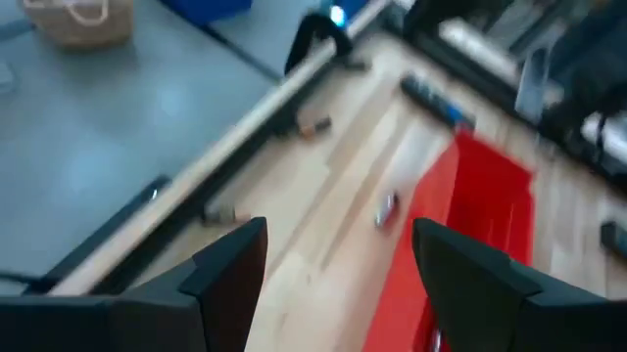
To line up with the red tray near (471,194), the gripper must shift right.
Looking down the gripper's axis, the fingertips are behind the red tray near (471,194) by 28 centimeters.
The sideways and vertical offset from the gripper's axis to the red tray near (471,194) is 19 centimeters to the right and 10 centimeters down.
